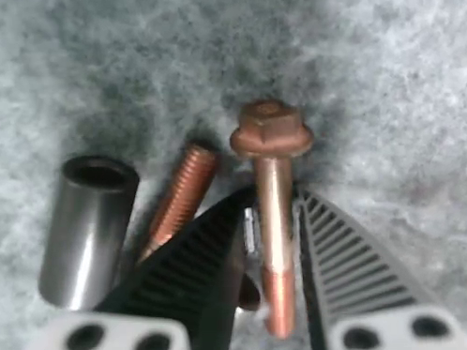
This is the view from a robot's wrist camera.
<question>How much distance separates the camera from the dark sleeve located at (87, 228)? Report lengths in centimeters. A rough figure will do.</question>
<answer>It's roughly 10 cm from the lens.</answer>
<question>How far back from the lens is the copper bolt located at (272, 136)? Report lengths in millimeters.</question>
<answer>I'd estimate 99 mm.</answer>
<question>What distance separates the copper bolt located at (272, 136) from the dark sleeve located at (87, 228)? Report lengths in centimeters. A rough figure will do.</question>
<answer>They're about 5 cm apart.</answer>
